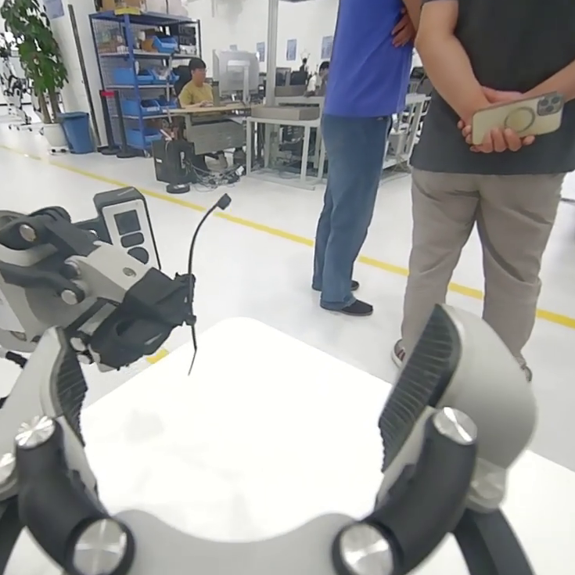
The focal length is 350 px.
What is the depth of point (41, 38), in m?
4.410
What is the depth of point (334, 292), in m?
1.754
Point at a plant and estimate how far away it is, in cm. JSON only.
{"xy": [23, 16], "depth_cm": 426.9}
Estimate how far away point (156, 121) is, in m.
4.658
